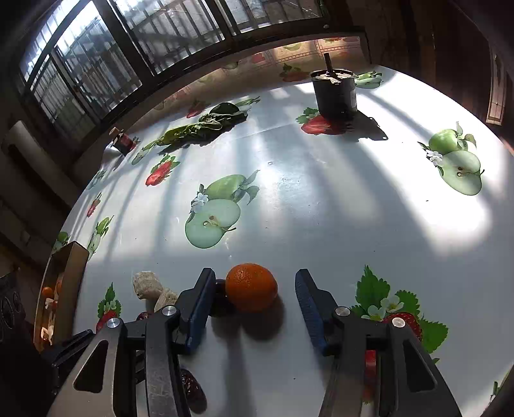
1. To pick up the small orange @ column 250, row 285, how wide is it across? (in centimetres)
3.1cm
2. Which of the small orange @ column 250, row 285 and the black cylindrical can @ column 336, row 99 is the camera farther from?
The black cylindrical can
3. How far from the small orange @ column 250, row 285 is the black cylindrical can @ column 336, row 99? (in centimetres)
23.1cm
